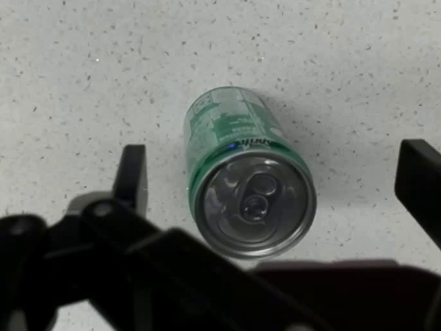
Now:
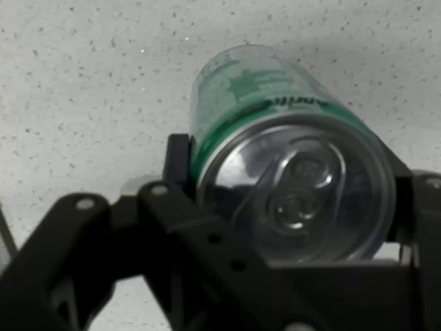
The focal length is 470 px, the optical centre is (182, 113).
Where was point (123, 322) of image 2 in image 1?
out of view
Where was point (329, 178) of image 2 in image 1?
moved
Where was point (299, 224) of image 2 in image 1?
moved
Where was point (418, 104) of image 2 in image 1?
hidden
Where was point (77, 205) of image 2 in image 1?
on the gripper
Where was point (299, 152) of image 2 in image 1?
moved
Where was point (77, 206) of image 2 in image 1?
on the gripper
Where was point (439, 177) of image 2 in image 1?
on the gripper
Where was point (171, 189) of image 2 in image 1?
on the gripper
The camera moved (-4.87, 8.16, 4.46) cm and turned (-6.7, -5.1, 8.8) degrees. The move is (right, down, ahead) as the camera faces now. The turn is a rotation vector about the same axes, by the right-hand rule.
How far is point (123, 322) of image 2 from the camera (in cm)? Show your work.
In image 1: out of view, so can't triangulate
Depth: about 35.9 cm
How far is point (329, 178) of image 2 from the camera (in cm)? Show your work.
In image 1: it moved, so can't triangulate
Depth: about 13.2 cm
